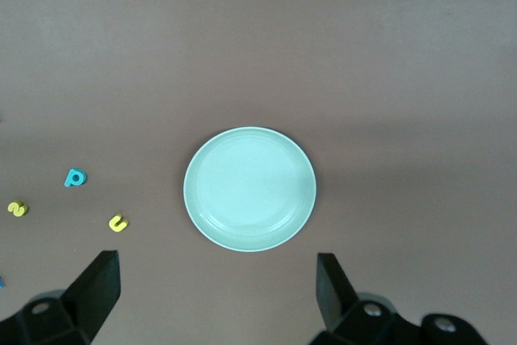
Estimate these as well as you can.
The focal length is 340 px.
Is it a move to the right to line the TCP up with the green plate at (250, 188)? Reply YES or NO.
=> YES
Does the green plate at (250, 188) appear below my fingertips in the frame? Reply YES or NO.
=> NO
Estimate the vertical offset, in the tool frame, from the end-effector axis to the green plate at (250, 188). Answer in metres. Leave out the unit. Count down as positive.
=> 0.059
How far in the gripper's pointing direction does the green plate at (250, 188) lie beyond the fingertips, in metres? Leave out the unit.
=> 0.353
